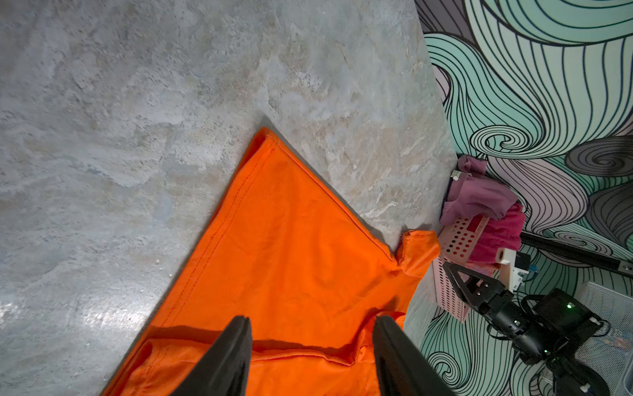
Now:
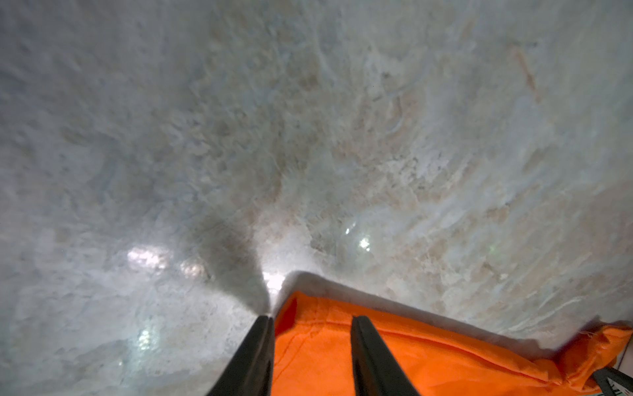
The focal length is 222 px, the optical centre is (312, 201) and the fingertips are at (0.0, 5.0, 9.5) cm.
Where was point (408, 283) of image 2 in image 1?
[311, 149]
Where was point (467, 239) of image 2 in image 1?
[334, 131]
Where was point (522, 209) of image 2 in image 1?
[354, 123]
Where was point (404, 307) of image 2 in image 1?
[311, 167]
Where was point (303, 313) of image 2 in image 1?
[267, 136]
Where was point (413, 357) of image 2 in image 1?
[322, 205]
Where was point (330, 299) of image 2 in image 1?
[278, 139]
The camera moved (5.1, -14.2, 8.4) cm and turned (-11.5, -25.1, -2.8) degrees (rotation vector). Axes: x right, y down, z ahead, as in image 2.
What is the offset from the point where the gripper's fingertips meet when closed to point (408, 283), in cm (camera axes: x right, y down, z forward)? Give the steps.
Match in image 1: (311, 149)
Lens distortion: small
With the camera's turn undone = (311, 149) rotated by (11.5, 25.1, 2.8) degrees = (424, 92)
Parallax in y = 92 - 283 = -191 px
Pixels from centre = 92 - 201 = -109 px
Depth = (focal length · move down - pixels from centre · move ahead) / parallax = (222 · (-14.2) - (-109) · 8.4) / (-191) = (-3152.4 - (-915.6)) / (-191) = -2236.8 / (-191) = 11.7 cm
Right of the camera ≈ 5.1 cm
Down from the camera ≈ 4.0 cm
From the fingertips = (right, down, depth) - fingertips = (5.1, 4.0, 11.7) - (0.0, 5.0, 9.5) = (5.1, -1.0, 2.2) cm
Would closing now pinch that exact spot? no
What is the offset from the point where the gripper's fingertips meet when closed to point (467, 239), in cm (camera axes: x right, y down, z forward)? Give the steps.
Match in image 1: (334, 131)
Lens distortion: small
With the camera's turn undone = (334, 131) rotated by (11.5, 25.1, 2.8) degrees = (459, 64)
Parallax in y = 64 - 239 = -175 px
Pixels from centre = 64 - 201 = -137 px
Depth = (focal length · move down - pixels from centre · move ahead) / parallax = (222 · (-14.2) - (-137) · 8.4) / (-175) = (-3152.4 - (-1150.8)) / (-175) = -2001.6 / (-175) = 11.4 cm
Right of the camera ≈ 8.0 cm
Down from the camera ≈ 1.8 cm
From the fingertips = (right, down, depth) - fingertips = (8.0, 1.8, 11.4) - (0.0, 5.0, 9.5) = (8.0, -3.2, 1.9) cm
Would closing now pinch that exact spot? no
